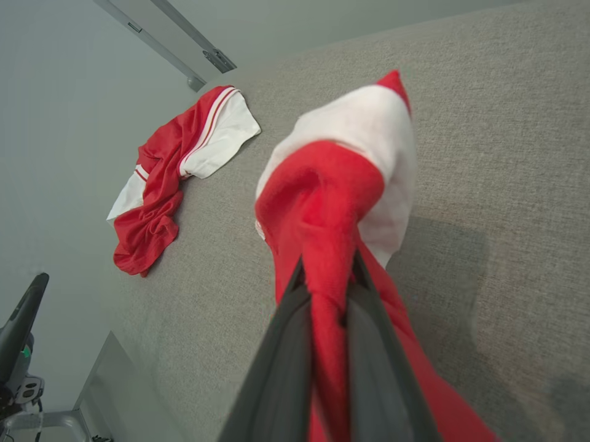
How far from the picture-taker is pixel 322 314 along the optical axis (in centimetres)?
7.2

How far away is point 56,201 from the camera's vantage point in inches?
33.51

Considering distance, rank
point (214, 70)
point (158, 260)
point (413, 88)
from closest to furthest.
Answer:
point (413, 88) → point (158, 260) → point (214, 70)

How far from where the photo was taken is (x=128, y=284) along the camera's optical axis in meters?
0.46

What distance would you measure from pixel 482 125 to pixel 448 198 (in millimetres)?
57

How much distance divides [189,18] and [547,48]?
0.99m

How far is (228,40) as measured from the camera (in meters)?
0.93

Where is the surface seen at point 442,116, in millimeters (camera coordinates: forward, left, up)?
(217, -109, 78)

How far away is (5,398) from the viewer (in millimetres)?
254

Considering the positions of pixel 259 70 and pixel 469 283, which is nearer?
pixel 469 283

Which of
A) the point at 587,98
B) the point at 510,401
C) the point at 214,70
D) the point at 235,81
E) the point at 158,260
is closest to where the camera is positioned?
the point at 510,401

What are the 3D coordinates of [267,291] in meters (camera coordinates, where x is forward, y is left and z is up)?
(0.263, 0.024, -0.060)

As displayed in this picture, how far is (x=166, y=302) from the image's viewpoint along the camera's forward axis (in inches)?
14.55

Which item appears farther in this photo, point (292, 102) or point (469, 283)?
point (292, 102)

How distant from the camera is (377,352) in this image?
6.2cm

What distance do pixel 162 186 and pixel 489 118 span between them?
1.210ft

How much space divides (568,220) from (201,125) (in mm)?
419

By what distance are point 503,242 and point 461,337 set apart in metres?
0.06

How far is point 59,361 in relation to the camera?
3.067 ft

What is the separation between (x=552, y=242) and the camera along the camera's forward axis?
0.15 m

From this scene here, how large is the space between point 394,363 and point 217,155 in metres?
0.36

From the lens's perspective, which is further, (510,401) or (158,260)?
(158,260)

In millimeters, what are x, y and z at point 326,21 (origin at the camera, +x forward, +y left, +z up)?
(683, -72, 457)
